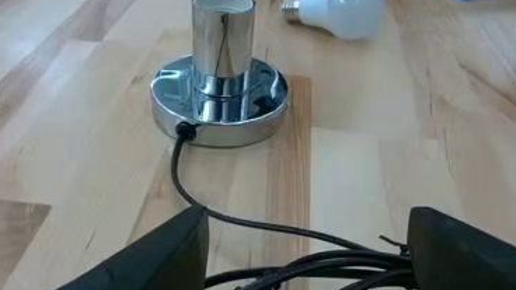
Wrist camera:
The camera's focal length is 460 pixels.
Which direction, right or left, would the lightbulb travel in this view if relocated to the gripper's other side?
Answer:
Left
If we keep only the pixel columns to the left of the lightbulb's center, is the round shiny silver socket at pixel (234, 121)'s center kept?
Answer:
Yes
